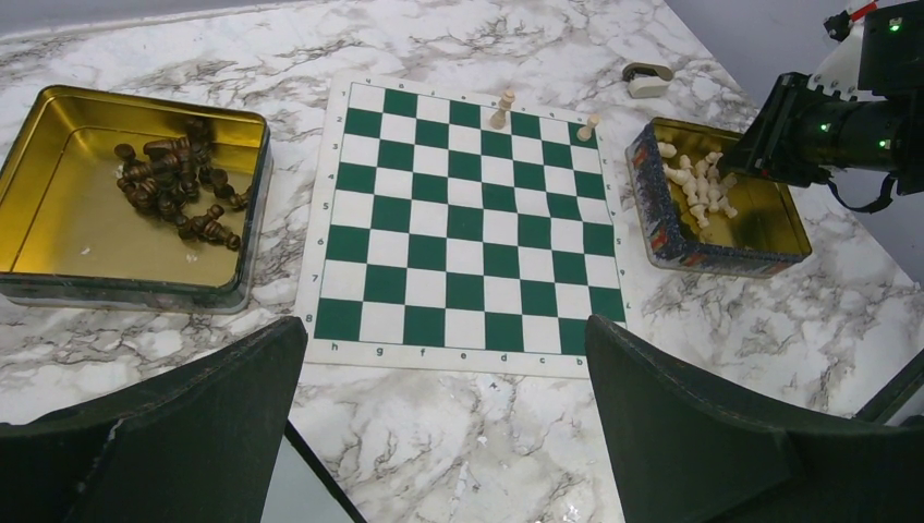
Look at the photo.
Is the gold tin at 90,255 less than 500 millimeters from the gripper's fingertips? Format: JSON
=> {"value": true}
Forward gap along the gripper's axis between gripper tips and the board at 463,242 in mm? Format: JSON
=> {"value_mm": 239}
